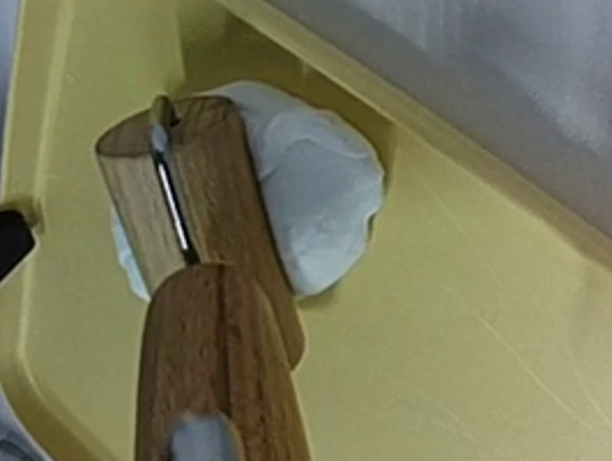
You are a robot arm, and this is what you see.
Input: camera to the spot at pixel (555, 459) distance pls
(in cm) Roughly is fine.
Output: 17
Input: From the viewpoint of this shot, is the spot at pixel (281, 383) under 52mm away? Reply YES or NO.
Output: NO
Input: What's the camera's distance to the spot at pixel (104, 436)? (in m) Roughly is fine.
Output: 0.28
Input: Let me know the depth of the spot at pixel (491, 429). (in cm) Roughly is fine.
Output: 17
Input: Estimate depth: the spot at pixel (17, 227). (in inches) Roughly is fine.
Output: 9
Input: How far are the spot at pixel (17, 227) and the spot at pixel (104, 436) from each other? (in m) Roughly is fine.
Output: 0.09
